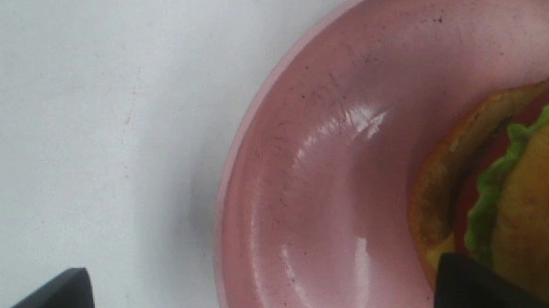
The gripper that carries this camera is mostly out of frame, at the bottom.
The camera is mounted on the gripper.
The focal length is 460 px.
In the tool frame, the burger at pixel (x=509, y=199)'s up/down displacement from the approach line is 18 mm up.
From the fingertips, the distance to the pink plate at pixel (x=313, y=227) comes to 75 mm.
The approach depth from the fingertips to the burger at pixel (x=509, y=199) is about 16 mm.
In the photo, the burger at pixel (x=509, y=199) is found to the right of the gripper.
